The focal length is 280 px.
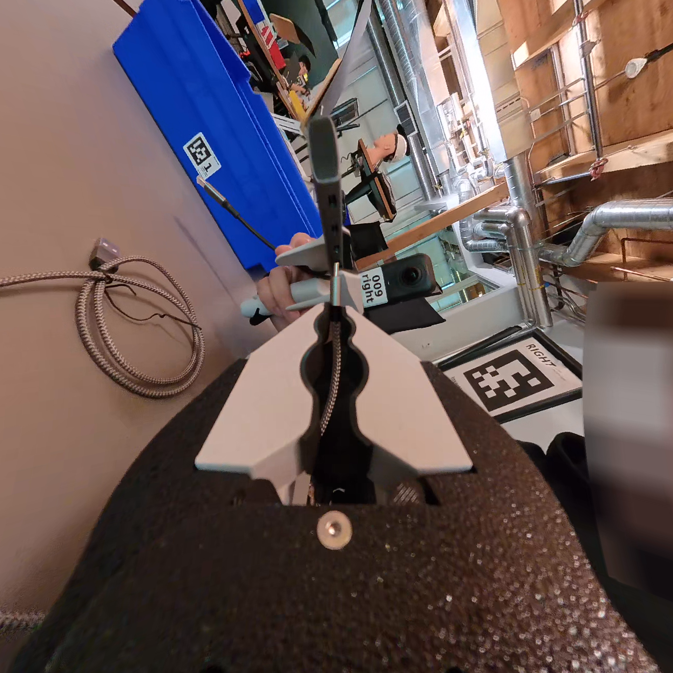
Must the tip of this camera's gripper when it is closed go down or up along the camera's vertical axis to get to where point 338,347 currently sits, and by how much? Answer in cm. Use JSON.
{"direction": "down", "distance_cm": 2.0}

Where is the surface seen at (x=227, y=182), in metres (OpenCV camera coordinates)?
(-0.131, -0.184, 0.338)

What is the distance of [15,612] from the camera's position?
0.324 feet

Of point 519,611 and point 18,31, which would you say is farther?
point 18,31

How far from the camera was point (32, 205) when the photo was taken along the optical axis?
162 millimetres

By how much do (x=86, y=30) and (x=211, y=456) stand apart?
1.477ft

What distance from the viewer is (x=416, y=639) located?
0.039m

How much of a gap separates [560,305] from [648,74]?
2409 mm

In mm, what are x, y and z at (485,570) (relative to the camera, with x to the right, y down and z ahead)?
(24, 37, 45)

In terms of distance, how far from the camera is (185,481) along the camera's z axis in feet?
0.200

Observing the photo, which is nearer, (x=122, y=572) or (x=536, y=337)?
(x=122, y=572)

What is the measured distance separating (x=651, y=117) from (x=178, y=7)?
3857 millimetres

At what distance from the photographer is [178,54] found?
11.62 inches

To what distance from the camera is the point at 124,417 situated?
16.0 cm

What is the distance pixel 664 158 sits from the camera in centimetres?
208.0

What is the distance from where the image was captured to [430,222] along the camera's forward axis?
379.5cm

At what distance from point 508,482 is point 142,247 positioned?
0.898ft

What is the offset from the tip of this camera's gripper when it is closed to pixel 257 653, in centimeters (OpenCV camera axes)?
(-1.1, 5.7, -11.5)

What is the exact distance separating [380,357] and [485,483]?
4.7 centimetres

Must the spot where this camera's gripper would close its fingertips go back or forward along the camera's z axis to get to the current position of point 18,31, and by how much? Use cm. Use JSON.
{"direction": "forward", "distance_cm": 5.1}

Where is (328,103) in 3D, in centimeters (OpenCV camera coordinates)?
(-3.1, -89.0, 107.8)

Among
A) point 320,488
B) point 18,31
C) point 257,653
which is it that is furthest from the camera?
point 320,488

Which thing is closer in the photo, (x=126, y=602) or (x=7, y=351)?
(x=126, y=602)

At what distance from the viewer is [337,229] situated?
0.120 m

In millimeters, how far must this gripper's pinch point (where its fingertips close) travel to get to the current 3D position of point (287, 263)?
94

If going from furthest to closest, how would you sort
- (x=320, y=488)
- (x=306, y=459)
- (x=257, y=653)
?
(x=320, y=488) → (x=306, y=459) → (x=257, y=653)

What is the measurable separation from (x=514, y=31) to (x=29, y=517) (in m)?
4.963
